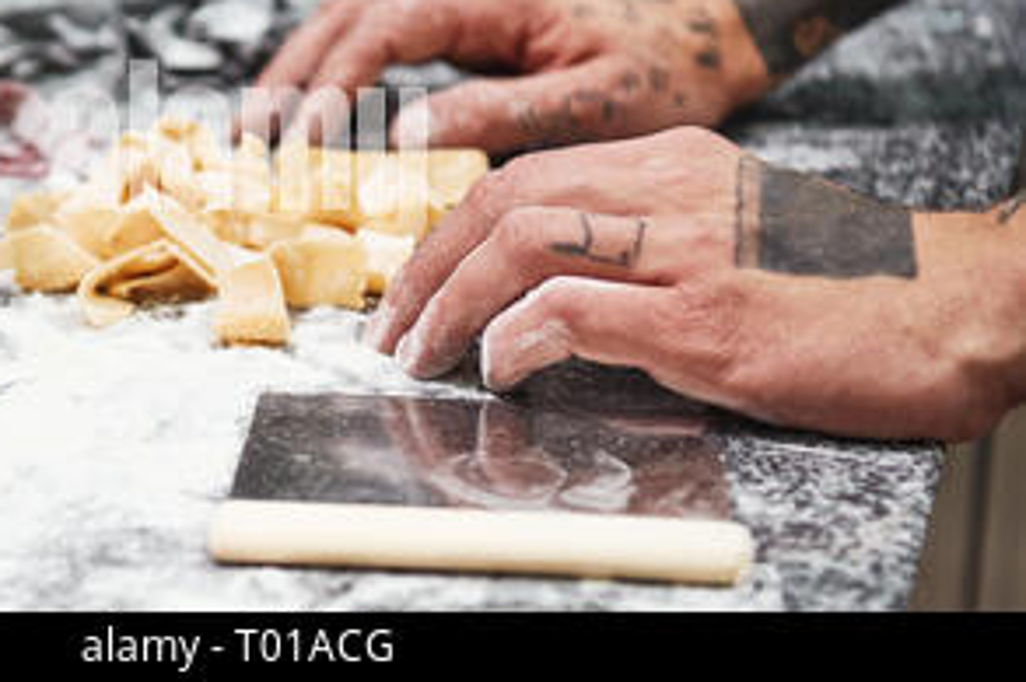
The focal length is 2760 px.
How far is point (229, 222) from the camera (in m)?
0.903
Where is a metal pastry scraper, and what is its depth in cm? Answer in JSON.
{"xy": [477, 491], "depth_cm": 77.5}
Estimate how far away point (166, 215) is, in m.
0.892
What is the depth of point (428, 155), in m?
0.955
